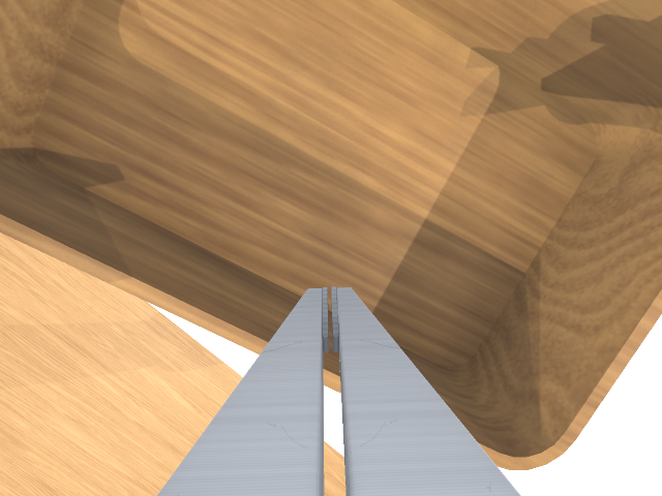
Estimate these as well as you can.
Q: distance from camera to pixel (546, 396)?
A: about 0.151 meters
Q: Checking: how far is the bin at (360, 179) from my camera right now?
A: about 0.194 meters
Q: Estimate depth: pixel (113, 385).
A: about 0.882 meters
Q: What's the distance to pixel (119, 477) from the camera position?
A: about 0.922 meters
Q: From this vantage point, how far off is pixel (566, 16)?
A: about 0.136 meters
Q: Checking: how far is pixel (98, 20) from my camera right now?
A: about 0.177 meters
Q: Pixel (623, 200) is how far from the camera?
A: about 0.164 meters
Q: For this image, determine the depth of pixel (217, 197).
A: about 0.192 meters
